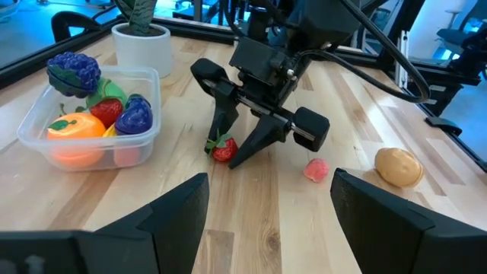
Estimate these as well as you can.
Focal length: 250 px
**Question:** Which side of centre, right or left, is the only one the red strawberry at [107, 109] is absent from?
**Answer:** right

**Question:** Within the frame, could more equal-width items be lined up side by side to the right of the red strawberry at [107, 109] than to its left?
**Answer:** yes

